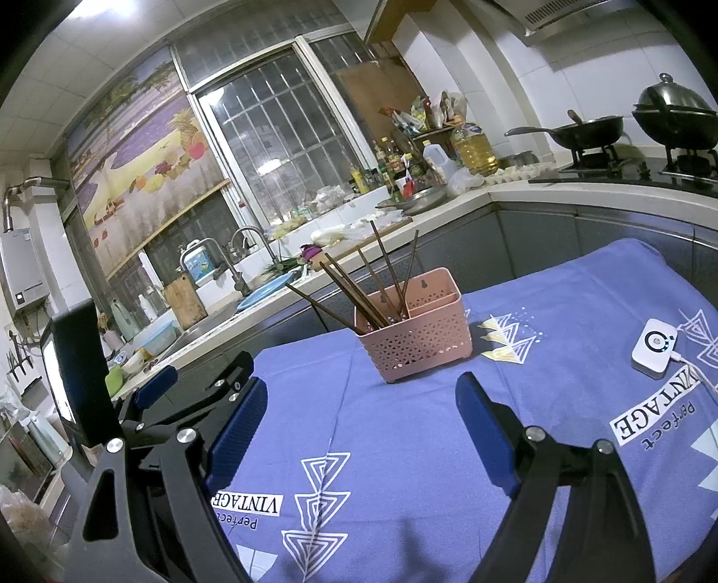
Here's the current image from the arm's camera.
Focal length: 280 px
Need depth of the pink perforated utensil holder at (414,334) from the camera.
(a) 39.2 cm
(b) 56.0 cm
(a) 39.2 cm
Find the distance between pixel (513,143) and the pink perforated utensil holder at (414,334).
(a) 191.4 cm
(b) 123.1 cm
(b) 123.1 cm
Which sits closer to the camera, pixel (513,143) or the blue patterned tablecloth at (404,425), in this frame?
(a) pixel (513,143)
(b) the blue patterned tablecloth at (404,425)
(b) the blue patterned tablecloth at (404,425)
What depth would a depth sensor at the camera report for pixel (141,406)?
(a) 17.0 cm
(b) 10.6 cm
(a) 17.0 cm
